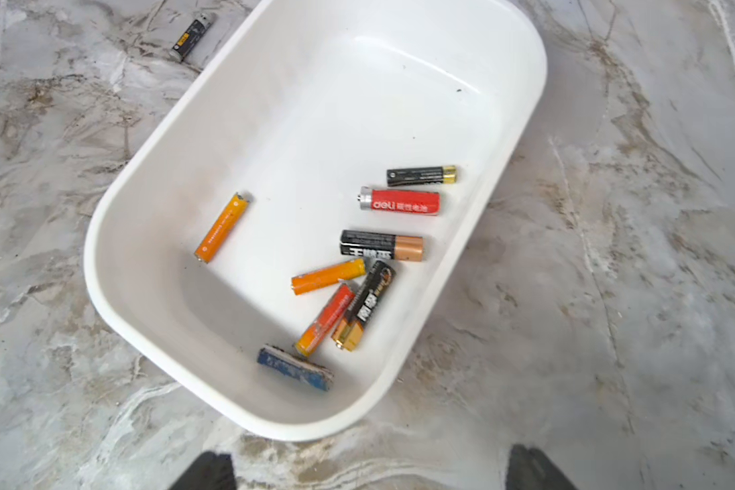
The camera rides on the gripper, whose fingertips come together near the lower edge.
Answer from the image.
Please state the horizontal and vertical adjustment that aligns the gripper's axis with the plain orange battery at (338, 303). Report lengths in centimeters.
To center the plain orange battery at (338, 303) on the tool axis, the gripper moves 2.1 cm left and 6.7 cm down.

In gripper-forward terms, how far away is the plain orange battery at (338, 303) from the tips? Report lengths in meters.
Ignoring sideways offset, the plain orange battery at (338, 303) is ahead of the fingertips along the tool axis by 0.145 m.

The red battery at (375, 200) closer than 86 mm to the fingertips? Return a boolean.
false

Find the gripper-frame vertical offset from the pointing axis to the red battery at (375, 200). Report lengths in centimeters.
The TCP, moving up or down in the tool frame to center on the red battery at (375, 200), needs to go 2.7 cm down.

